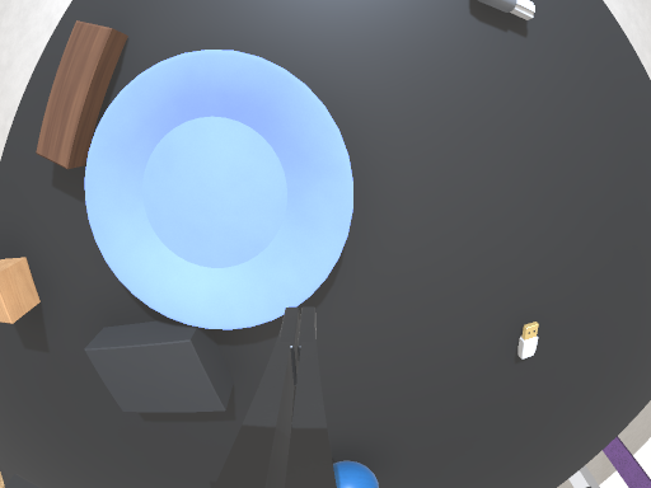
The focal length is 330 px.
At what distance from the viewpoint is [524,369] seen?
0.751 feet

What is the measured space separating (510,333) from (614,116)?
0.187 metres

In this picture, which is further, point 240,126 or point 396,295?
point 396,295

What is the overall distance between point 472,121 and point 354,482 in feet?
0.903

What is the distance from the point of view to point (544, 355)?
0.741ft

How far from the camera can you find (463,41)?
0.493 ft

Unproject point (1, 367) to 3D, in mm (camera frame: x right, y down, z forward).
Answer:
(-368, 141, 220)

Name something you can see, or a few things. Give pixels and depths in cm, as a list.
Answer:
- plug [528,341]: 20.8 cm
- plate [219,189]: 17.0 cm
- block [79,93]: 13.1 cm
- box [162,367]: 17.6 cm

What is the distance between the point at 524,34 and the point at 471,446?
1.156 feet

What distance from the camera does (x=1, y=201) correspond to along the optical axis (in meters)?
0.166

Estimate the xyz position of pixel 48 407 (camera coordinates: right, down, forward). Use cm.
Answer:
(-30.5, 18.0, 23.6)

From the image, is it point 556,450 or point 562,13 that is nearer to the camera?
point 562,13

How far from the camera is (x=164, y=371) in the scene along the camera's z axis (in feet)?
0.581

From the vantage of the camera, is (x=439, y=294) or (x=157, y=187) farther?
(x=439, y=294)

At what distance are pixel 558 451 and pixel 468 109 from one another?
0.436 meters

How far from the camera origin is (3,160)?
156mm

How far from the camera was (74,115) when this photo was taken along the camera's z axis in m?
0.135

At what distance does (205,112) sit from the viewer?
155 millimetres
